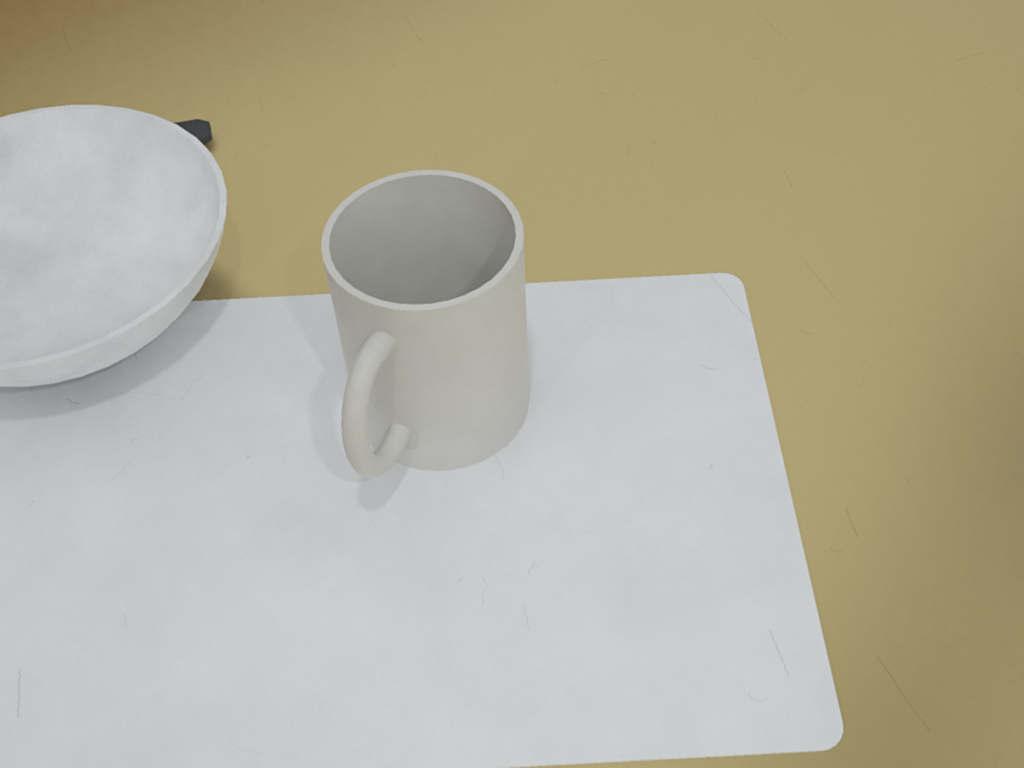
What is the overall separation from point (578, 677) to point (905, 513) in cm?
15.7

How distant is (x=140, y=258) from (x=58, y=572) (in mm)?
180

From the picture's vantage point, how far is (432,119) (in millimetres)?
691

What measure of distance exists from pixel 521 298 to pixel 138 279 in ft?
0.73

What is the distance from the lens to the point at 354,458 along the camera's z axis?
0.47 metres

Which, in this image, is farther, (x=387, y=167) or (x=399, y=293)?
(x=387, y=167)

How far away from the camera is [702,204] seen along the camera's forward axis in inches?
25.13

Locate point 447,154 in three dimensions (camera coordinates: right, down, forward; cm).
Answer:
(-3.5, -12.6, 67.1)

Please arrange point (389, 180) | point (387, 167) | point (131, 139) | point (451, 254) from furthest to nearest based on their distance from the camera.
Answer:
1. point (387, 167)
2. point (131, 139)
3. point (451, 254)
4. point (389, 180)

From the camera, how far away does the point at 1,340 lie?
0.59 meters

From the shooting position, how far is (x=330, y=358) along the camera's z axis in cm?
57.7

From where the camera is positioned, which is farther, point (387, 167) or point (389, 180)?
point (387, 167)

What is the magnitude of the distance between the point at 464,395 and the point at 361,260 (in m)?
0.08

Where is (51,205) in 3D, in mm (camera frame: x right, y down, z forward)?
(-238, -92, 632)

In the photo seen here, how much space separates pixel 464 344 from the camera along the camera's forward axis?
47.5cm

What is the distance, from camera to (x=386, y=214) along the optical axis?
0.51 m

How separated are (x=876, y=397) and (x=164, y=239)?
355 mm

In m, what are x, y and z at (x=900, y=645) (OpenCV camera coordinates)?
(0.151, 0.101, 0.475)

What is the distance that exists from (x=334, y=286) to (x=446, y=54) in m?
0.30

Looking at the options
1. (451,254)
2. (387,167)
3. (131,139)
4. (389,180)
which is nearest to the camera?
(389,180)

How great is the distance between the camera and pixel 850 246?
0.61 meters

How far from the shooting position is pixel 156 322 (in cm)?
53.5
